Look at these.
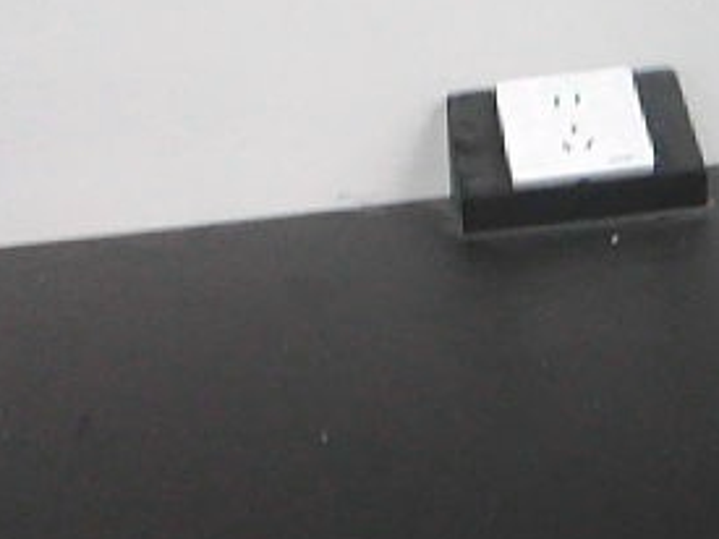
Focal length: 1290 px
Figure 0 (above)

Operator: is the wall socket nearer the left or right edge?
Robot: Right
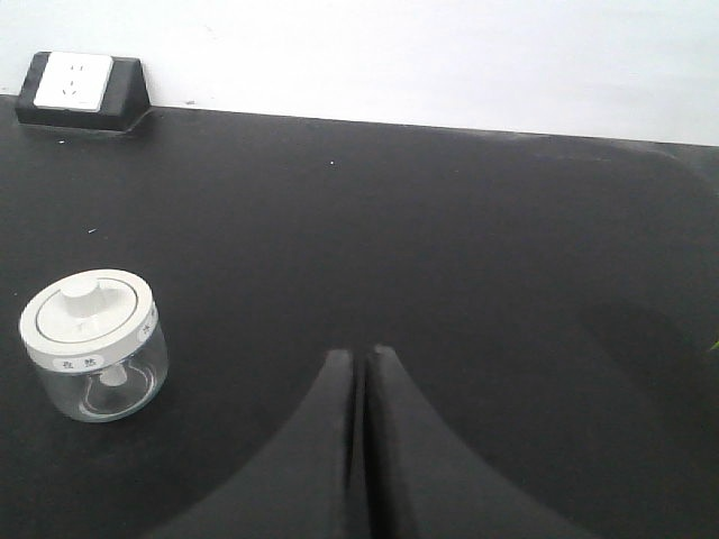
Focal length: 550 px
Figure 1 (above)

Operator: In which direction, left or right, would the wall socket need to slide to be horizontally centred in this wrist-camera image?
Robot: Right
